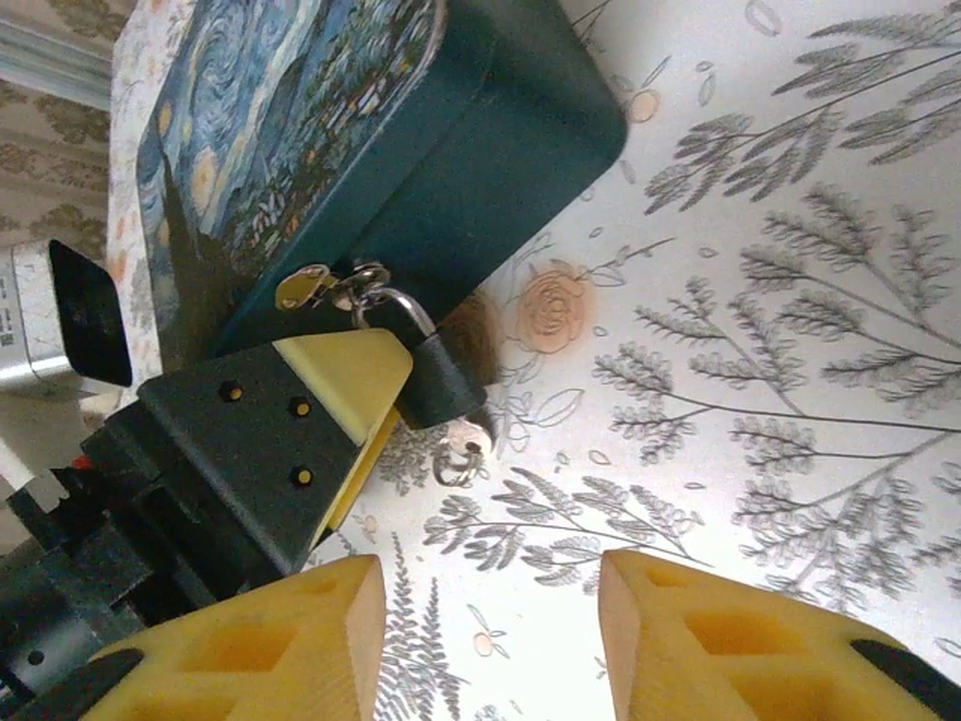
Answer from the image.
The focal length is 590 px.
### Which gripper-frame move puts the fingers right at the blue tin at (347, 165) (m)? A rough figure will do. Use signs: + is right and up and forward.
-0.03, +0.06, +0.07

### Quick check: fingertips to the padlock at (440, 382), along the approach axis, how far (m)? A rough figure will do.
0.09

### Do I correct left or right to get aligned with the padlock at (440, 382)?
left

